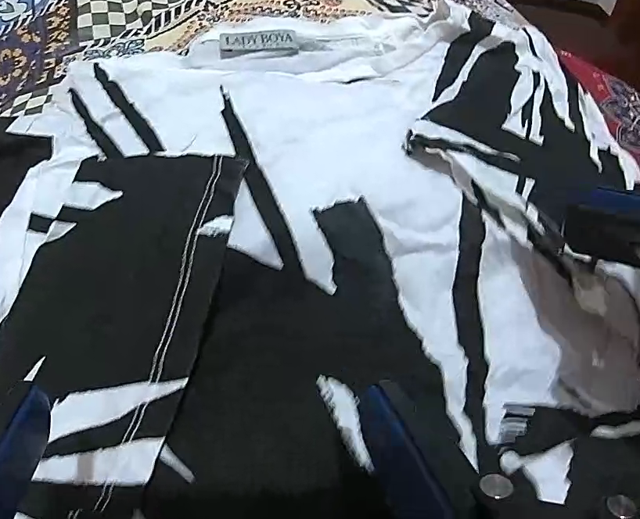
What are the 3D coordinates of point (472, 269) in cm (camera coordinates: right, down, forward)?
(6.8, 0.4, 20.6)

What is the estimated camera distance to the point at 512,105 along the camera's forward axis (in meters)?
0.250

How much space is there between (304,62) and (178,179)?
11.0 centimetres

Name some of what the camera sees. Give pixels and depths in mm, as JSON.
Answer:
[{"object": "black-and-white shirt", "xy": [329, 197], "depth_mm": 207}]

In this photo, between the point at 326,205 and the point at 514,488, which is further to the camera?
the point at 326,205

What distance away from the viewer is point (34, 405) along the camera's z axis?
0.287 feet

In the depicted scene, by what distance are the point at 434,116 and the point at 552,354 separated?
5.06 inches

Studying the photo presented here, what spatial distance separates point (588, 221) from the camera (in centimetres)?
17.1

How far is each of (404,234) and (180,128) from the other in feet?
0.388

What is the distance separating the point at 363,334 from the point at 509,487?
0.111 metres

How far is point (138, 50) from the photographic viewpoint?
330 millimetres

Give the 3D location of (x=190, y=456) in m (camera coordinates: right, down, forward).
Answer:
(-0.041, 0.066, 0.147)

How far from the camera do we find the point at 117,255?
181 mm

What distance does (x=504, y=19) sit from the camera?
492 mm

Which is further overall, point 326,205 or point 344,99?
point 344,99

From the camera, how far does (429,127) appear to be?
0.231 meters

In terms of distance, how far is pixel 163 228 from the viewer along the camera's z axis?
18.9cm

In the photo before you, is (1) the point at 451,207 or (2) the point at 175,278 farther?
(1) the point at 451,207
